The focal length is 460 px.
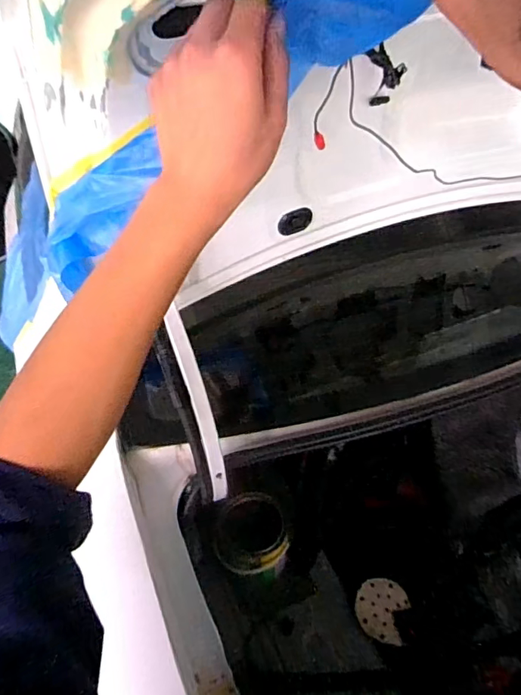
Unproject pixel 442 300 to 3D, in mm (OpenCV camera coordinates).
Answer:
(471, -121, 1189)

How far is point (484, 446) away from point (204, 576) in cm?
74.4

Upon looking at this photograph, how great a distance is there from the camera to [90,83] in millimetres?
415

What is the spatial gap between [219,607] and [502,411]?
81.0 centimetres

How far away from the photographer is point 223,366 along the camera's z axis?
1081 mm

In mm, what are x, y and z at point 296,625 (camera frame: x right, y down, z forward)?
(85, 654, 1082)

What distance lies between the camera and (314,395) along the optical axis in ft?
3.827

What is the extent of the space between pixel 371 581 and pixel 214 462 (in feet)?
2.404

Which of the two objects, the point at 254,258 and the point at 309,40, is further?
the point at 254,258

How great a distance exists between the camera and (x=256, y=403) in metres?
1.112

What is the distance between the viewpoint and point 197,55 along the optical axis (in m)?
0.264

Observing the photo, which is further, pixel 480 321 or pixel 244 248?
pixel 480 321

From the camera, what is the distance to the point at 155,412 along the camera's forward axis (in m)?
0.695

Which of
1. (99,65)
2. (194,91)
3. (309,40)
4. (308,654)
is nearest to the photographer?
(194,91)

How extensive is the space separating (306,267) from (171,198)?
0.772m

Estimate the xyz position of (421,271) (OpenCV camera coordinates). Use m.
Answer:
(0.406, -0.192, 1.162)

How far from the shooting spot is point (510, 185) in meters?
0.639

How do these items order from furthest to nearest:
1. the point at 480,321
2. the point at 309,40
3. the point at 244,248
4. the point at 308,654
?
1. the point at 480,321
2. the point at 308,654
3. the point at 244,248
4. the point at 309,40

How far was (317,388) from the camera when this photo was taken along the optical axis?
116.6cm

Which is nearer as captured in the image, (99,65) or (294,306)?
(99,65)

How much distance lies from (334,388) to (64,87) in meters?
0.912

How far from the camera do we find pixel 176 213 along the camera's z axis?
298 millimetres

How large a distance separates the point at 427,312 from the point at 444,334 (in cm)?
7.6
